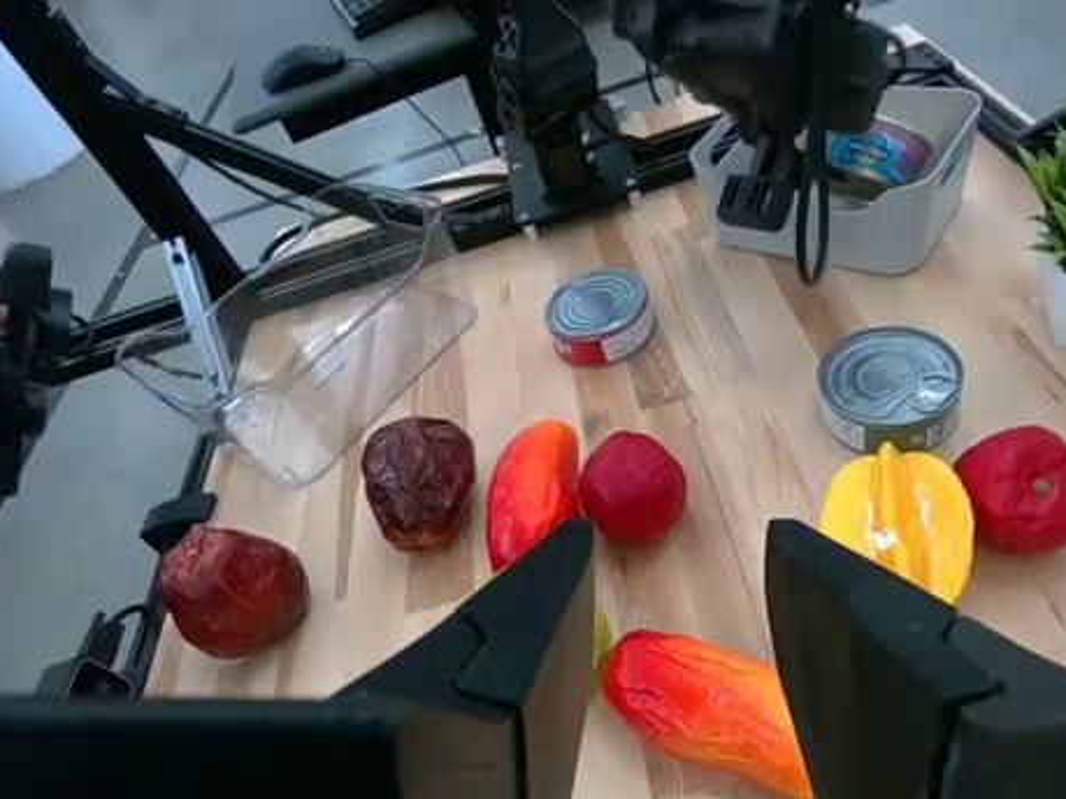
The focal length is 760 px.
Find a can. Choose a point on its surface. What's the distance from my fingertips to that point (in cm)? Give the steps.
Where the fingertips would meet: at (683, 550), depth ≈ 10.9 cm
Can: at (890, 384), depth ≈ 46.8 cm
Forward = object depth - fingertip depth = 46.8 - 10.9 = 35.9 cm
Right of the fingertips ≈ 16.3 cm
Down from the fingertips ≈ -4.2 cm
Distance = √(forward² + right² + down²) = √(35.9² + 16.3² + (-4.2)²) = 39.7 cm
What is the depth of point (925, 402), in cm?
45.0
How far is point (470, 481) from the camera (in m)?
0.510
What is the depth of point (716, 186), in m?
0.624
